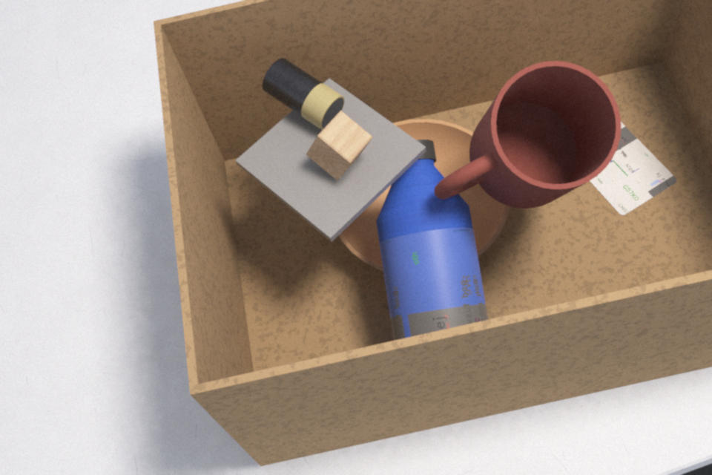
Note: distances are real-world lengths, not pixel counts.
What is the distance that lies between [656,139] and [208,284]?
37.4 centimetres

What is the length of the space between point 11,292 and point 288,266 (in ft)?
0.74

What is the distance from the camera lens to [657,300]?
0.45 meters

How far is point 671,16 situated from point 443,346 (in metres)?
0.36

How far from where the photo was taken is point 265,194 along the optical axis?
2.242ft

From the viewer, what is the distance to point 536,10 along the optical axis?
61.3 centimetres

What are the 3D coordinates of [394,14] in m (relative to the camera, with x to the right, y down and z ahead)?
(0.027, -0.156, 0.588)

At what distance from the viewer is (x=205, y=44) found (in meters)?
0.58

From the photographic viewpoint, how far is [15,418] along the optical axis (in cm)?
62.3

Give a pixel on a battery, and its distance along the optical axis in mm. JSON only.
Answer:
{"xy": [302, 93], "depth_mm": 547}

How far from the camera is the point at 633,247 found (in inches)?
24.60

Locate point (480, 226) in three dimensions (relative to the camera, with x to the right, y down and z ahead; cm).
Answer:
(9.4, -0.8, 63.4)

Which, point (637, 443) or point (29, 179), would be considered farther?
point (29, 179)

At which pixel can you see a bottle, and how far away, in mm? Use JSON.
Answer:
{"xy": [429, 254], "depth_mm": 533}

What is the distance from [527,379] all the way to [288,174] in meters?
0.20

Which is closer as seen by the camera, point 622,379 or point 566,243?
point 622,379

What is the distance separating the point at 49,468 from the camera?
1.975 ft

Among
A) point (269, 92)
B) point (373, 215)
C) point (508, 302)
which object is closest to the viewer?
point (269, 92)

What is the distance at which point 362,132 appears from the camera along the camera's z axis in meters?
0.53
